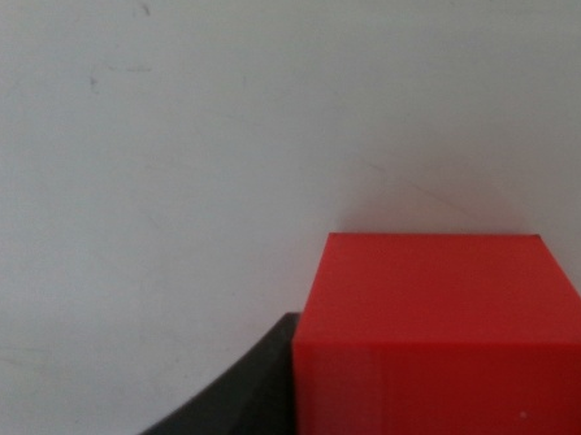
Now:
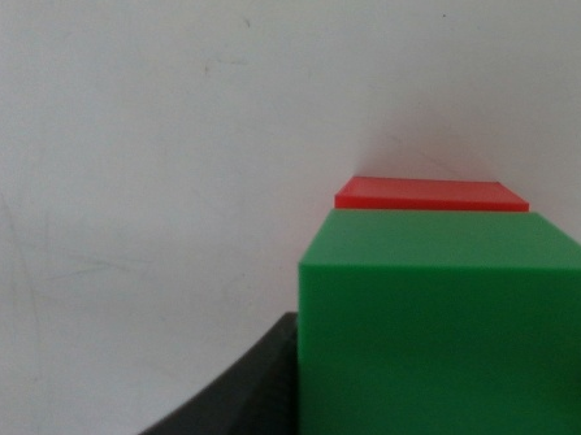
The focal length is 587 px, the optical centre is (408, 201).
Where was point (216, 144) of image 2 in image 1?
[119, 189]
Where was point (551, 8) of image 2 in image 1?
out of view
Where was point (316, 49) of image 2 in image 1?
[253, 45]
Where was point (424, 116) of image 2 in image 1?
[417, 133]
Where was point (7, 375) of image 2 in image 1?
out of view
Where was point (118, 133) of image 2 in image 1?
out of view
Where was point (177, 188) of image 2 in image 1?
[71, 252]
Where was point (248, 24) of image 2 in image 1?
[147, 10]
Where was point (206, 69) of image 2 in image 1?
[91, 81]
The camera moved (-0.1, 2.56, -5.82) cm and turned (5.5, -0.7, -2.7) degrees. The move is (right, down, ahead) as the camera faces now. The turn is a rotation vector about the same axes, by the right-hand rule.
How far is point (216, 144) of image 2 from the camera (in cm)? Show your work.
Match in image 1: (119, 189)
Lens distortion: small
With the camera's turn undone = (119, 189) rotated by (-5.5, 0.7, 2.7) degrees = (127, 232)
Parallax in x = 127 − 216 = -89 px
Pixels from centre = 127 − 408 = -281 px
Depth = (focal length × move right − pixels from centre × move ahead) ÷ parallax = (587 × (-0.1) − (-281) × (-5.82)) ÷ (-89) = (-58.7 − 1635.42) ÷ (-89) = -1694.12 ÷ (-89) = 19.0 cm
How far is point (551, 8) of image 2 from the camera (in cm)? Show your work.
Match in image 1: out of view, so can't triangulate
Depth by eye ≈ 18.9 cm
